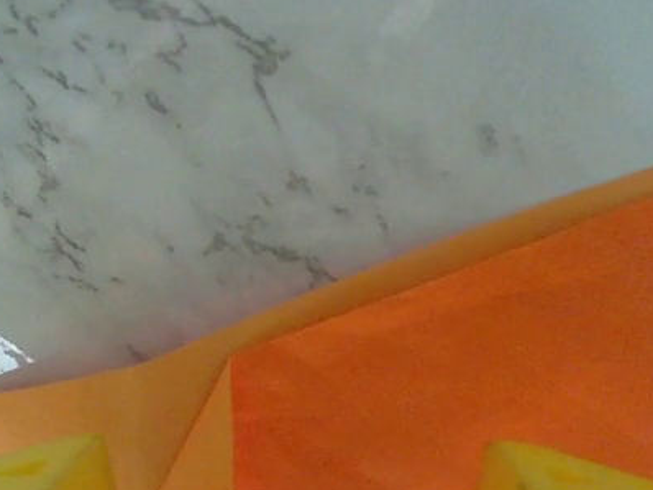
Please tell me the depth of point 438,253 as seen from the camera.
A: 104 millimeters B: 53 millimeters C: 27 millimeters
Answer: A: 104 millimeters
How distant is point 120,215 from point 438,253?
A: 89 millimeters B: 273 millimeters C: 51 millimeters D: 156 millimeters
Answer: C: 51 millimeters
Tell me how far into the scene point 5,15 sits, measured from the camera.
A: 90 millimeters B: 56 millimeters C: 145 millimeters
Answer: A: 90 millimeters
